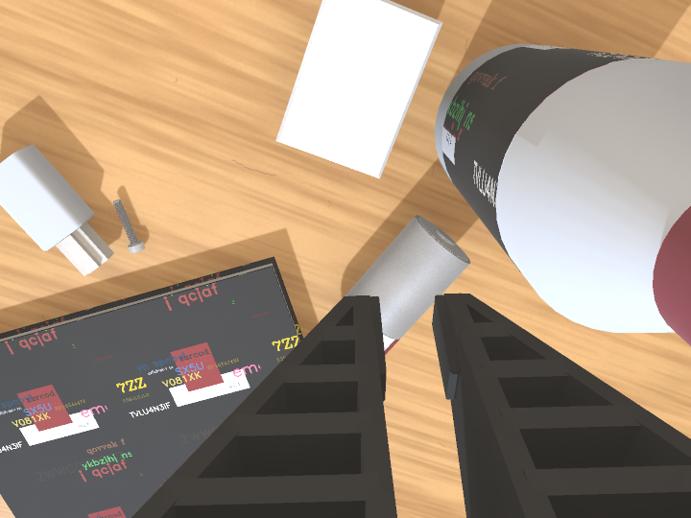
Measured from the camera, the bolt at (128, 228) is 22.0 cm away.
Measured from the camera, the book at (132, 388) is 23.8 cm away.
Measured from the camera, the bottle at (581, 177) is 10.9 cm away.
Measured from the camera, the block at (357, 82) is 18.1 cm away.
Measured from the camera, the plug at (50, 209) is 20.5 cm away.
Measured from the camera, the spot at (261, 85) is 20.6 cm away.
